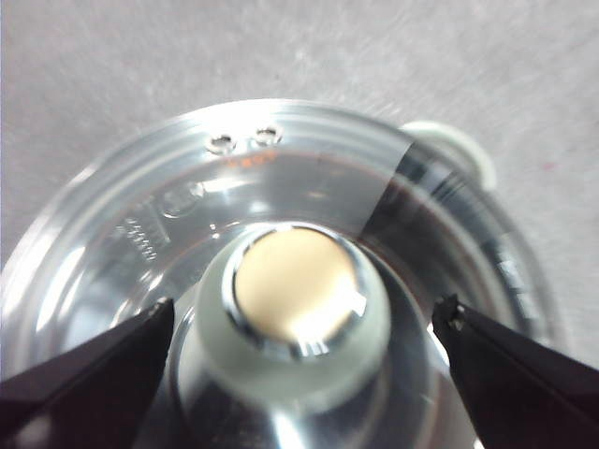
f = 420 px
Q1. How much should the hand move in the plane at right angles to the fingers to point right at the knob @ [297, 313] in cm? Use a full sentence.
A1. To center the knob @ [297, 313] on the tool axis, the gripper moves 0.3 centimetres to the left and 0.2 centimetres down.

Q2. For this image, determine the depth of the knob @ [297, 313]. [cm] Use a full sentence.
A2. As far as I can tell, the knob @ [297, 313] is 13.5 centimetres from the camera.

